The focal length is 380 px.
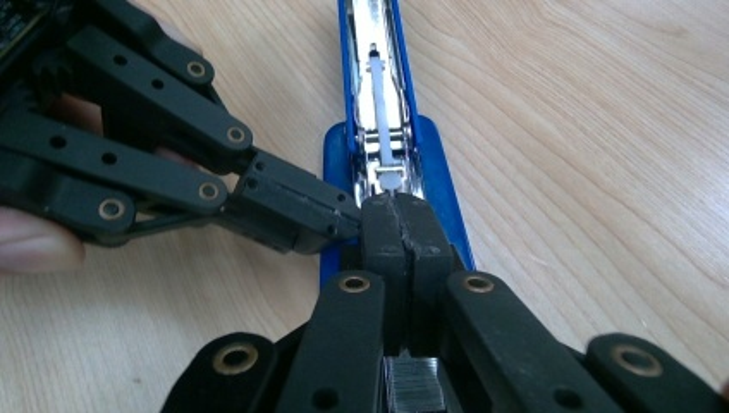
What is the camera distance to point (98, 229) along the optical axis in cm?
8.7

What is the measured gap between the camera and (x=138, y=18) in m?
0.100

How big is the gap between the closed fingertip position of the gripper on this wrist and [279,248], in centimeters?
3.6

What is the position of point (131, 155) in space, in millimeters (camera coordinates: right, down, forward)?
(-57, -12, 92)

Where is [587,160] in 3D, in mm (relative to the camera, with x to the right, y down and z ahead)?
(95, -19, 157)

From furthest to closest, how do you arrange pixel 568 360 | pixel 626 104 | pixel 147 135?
pixel 626 104, pixel 147 135, pixel 568 360

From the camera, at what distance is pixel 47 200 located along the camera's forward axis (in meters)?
0.082

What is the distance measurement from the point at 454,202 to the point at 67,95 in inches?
4.93

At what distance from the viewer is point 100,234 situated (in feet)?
0.294

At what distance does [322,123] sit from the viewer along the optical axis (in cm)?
17.2

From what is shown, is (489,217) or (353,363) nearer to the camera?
(353,363)

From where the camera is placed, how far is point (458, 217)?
5.45 inches

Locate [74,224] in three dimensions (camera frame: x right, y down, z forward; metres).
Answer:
(-0.067, 0.004, 0.086)

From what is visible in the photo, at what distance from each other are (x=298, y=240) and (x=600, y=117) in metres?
0.145

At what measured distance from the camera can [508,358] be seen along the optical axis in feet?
0.171

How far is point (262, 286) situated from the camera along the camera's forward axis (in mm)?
142

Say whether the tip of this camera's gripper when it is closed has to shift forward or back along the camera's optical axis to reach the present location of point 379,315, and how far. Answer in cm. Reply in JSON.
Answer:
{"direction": "back", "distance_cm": 5.1}

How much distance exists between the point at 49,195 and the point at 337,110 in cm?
11.7

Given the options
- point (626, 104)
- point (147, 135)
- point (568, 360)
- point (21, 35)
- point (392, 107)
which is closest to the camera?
point (568, 360)

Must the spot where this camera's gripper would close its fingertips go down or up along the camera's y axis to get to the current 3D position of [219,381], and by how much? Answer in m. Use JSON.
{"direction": "down", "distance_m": 0.018}

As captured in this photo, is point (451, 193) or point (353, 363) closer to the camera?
point (353, 363)

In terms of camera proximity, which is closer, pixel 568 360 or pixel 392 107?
pixel 568 360

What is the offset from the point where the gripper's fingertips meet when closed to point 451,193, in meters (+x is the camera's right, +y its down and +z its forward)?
(0.025, -0.011, 0.031)

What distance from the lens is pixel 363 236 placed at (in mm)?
83

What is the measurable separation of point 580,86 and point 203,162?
0.168 m

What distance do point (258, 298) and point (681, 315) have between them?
0.496 ft

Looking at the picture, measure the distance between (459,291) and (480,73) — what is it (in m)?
0.144
